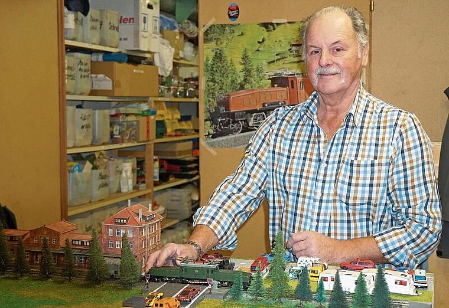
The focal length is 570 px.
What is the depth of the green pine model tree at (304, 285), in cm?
133.3
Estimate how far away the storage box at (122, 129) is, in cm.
435.9
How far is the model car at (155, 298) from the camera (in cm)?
129.4
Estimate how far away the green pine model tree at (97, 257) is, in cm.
149.0
